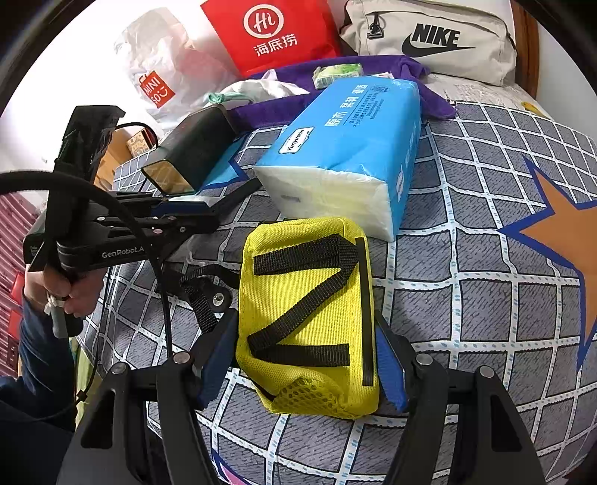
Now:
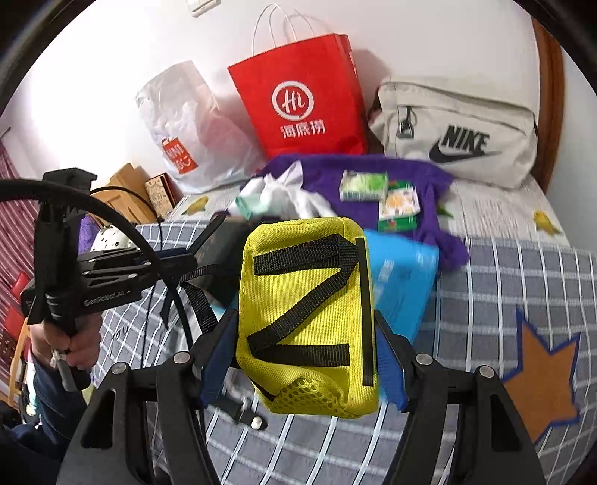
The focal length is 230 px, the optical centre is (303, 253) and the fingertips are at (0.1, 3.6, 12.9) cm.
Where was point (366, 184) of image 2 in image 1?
[339, 70]
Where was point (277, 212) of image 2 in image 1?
[249, 96]
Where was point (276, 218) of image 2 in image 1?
[249, 101]
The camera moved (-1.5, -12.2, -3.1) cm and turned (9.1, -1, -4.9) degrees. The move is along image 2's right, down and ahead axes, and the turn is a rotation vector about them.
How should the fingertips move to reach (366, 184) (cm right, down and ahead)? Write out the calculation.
Match in image 1: (339, 70)
Lens distortion: too large to triangulate
Depth by eye ~ 33.5 cm
Right of the camera ~ 9.7 cm
Down from the camera ~ -10.8 cm
Offset = (right, down, depth) - fingertips = (9.7, -10.8, 33.5) - (0.1, 3.6, 12.9) = (9.6, -14.4, 20.6) cm
Would the fingertips close on that exact spot? no
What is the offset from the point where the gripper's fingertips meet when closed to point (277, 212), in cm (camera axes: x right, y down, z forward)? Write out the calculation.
Match in image 1: (249, 96)
Lens distortion: too large to triangulate
Depth by eye ~ 32.8 cm
Right of the camera = (x - centre x) * depth / focal length = (277 - 303) * 32.8 / 230 = -3.7 cm
Down from the camera = (y - centre y) * depth / focal length = (212 - 253) * 32.8 / 230 = -5.8 cm
Offset = (right, down, depth) - fingertips = (-3.7, -5.8, 32.8) - (0.1, 3.6, 12.9) = (-3.8, -9.4, 19.9) cm
Would the fingertips close on that exact spot? no
